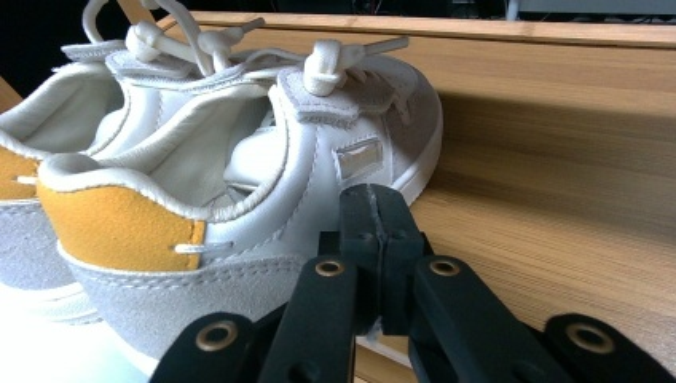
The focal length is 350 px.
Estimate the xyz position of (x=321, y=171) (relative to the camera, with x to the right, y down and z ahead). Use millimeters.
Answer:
(-4, -6, 98)

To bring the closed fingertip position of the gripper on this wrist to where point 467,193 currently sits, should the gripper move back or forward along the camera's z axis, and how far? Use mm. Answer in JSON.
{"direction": "forward", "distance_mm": 32}

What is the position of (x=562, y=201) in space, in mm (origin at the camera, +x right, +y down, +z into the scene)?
(88, 4, 135)

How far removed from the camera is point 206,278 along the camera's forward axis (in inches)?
3.45

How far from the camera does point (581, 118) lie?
0.539ft

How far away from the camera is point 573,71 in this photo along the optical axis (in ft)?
0.623

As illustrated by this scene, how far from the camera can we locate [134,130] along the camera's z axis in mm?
117

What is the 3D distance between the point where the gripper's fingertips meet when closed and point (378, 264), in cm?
3.7

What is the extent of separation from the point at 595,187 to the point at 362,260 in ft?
0.381

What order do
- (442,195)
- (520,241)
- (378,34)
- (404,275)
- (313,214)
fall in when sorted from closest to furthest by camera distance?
(404,275) → (313,214) → (520,241) → (442,195) → (378,34)

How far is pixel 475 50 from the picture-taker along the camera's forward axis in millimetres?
220

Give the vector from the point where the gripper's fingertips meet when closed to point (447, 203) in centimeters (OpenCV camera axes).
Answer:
(3.7, -0.4, 3.1)

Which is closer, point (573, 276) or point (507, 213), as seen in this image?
point (573, 276)

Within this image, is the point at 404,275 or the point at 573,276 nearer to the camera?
the point at 404,275

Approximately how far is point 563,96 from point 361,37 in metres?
0.142

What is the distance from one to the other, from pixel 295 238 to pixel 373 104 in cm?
5.4

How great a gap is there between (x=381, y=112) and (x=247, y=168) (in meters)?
0.049

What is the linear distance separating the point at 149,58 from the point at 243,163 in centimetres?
5.9

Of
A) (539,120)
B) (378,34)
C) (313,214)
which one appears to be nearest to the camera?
(313,214)

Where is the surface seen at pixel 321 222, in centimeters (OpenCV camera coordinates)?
(-0.4, 0.8, 9.8)

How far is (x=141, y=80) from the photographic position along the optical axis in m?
0.127

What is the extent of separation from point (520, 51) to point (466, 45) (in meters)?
0.033

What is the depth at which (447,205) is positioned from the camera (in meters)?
0.142

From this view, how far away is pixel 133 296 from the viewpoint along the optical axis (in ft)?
0.283

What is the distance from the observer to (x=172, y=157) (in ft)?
0.380

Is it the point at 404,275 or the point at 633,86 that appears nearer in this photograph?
the point at 404,275

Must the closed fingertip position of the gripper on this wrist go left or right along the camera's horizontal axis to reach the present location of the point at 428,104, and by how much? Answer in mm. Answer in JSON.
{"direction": "right", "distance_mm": 27}
